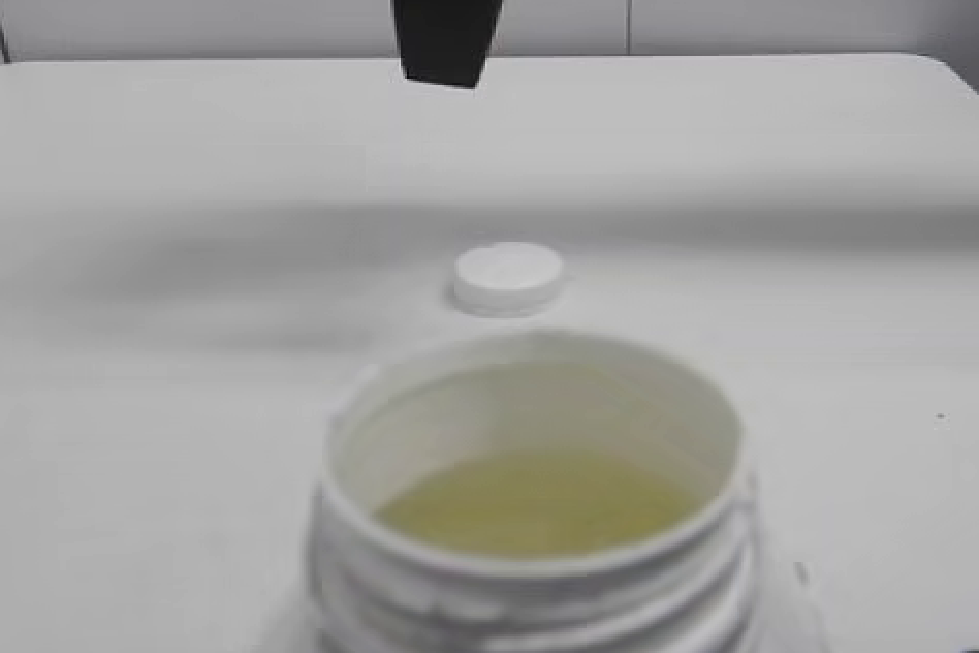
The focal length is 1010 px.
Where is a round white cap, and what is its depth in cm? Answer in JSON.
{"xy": [507, 277], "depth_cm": 36.7}
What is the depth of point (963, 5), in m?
0.618
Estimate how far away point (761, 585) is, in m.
0.239
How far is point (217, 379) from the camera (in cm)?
32.6
